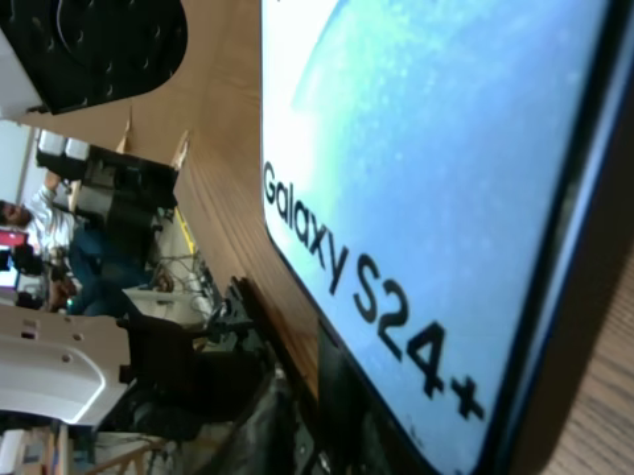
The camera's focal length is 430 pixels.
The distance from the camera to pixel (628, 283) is 20.5cm.
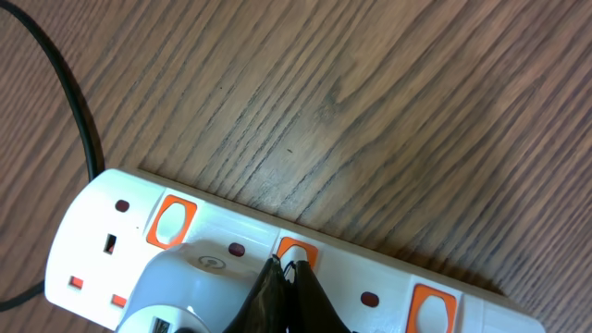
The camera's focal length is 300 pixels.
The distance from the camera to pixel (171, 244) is 12.8cm.
